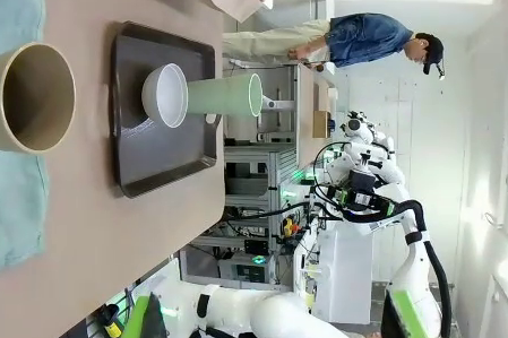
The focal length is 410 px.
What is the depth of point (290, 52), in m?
2.747
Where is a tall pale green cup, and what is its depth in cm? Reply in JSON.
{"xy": [233, 95], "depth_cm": 78.1}
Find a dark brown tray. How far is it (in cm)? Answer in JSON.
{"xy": [155, 156], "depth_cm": 74.5}
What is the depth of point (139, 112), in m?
0.678
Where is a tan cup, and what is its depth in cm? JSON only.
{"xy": [11, 101], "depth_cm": 31.6}
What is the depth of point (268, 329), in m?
0.883
